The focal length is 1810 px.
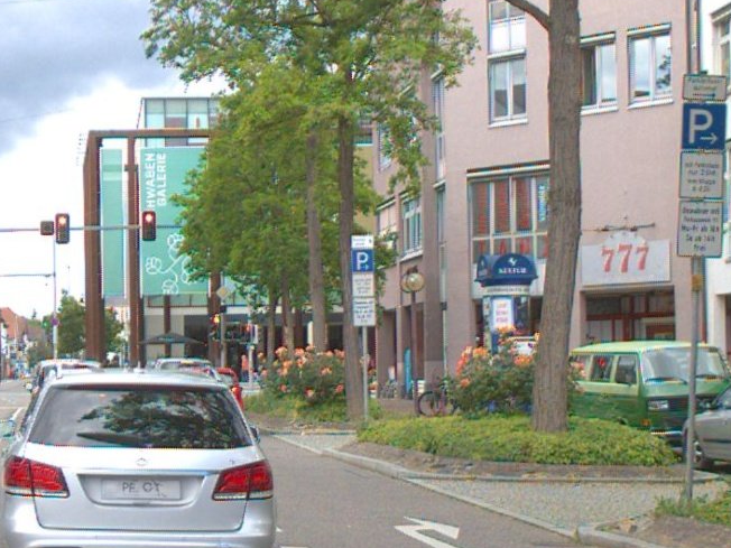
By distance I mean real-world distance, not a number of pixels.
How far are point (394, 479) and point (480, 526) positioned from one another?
747 cm

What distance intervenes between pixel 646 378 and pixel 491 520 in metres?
12.1

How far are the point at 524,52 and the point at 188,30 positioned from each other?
1344 centimetres

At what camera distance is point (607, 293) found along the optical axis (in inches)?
2352

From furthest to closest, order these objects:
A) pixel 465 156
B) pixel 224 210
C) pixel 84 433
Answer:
1. pixel 465 156
2. pixel 224 210
3. pixel 84 433

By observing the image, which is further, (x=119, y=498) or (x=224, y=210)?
(x=224, y=210)

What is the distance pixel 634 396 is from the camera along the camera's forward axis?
3101 centimetres

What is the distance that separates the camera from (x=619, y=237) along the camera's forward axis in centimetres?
5665

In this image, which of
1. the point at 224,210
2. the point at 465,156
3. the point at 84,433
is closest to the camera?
the point at 84,433

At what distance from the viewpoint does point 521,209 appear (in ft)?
194

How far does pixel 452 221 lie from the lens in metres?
60.7

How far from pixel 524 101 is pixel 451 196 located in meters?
5.35

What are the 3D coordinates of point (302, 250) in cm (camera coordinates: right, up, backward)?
(-176, 63, -5081)

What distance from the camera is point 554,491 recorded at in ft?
75.0

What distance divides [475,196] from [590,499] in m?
38.8

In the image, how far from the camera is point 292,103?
4039 cm

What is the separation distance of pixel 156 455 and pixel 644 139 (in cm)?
4685

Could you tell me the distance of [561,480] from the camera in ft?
80.6

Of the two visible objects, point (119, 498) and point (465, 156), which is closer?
point (119, 498)

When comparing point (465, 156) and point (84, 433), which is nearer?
point (84, 433)

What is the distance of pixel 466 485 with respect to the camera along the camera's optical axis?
78.1 ft

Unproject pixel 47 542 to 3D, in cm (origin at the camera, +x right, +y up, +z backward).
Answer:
(-186, -150, -1046)

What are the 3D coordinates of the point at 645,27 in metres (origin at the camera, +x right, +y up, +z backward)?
(8.26, 7.01, -56.41)
